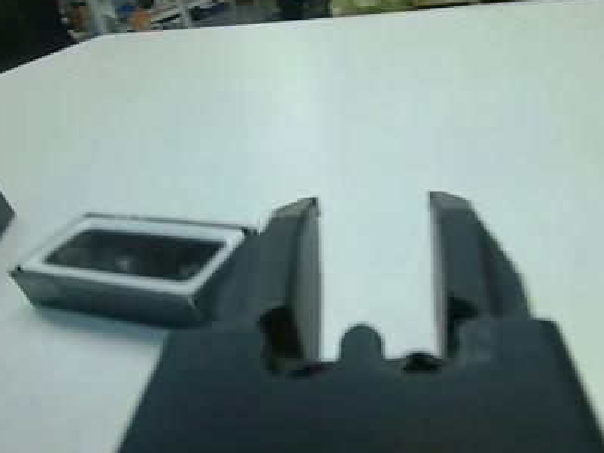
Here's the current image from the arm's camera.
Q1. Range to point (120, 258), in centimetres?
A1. It's roughly 21.9 centimeters from the lens.

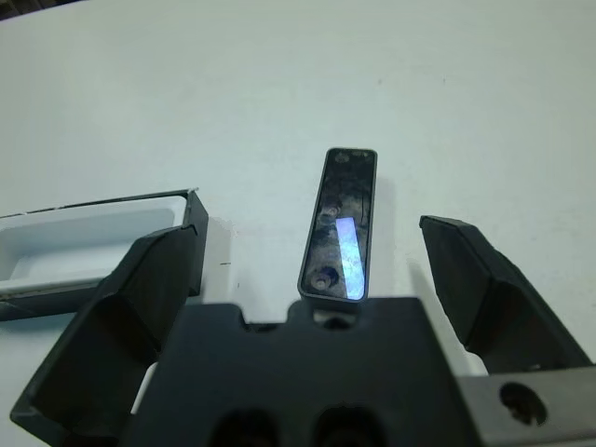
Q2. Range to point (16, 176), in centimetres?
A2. It's roughly 18.7 centimeters from the lens.

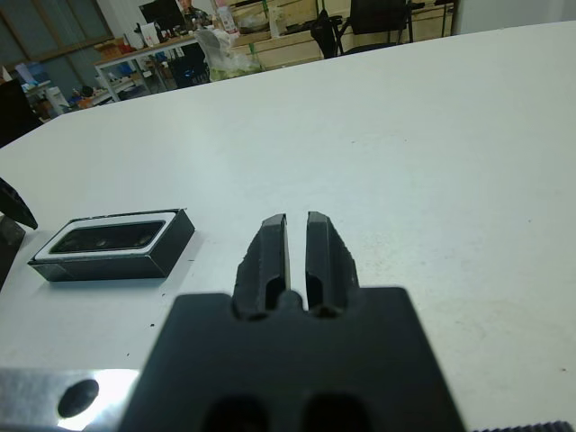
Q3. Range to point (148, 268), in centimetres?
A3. It's roughly 17.7 centimeters from the lens.

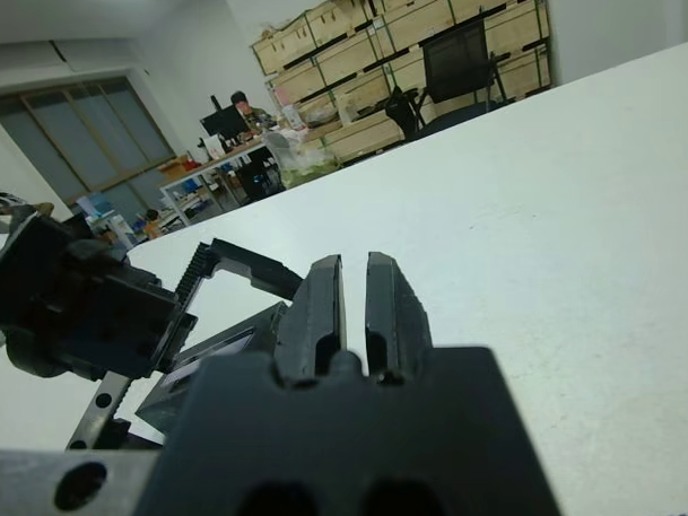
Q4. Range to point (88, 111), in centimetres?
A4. It's roughly 382.5 centimeters from the lens.

